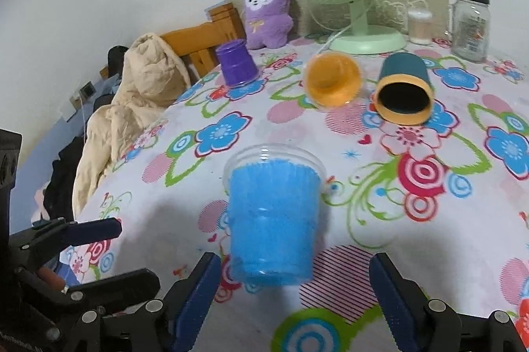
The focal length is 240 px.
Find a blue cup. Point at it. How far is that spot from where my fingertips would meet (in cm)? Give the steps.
Where the fingertips would meet: pixel (296, 260), depth ≈ 12.9 cm
Blue cup: pixel (273, 184), depth ≈ 14.7 cm
Forward = object depth - fingertip depth = 14.7 - 12.9 = 1.8 cm
Right of the fingertips ≈ -1.4 cm
Down from the fingertips ≈ -4.2 cm
Distance = √(forward² + right² + down²) = √(1.8² + (-1.4)² + (-4.2)²) = 4.8 cm
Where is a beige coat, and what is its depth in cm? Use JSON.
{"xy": [155, 75], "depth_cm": 61.0}
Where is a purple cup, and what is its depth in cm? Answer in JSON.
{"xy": [240, 70], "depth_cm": 38.1}
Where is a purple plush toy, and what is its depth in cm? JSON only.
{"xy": [269, 23], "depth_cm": 47.2}
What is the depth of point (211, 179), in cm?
26.2
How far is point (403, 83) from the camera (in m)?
0.272
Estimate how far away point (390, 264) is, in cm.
9.8
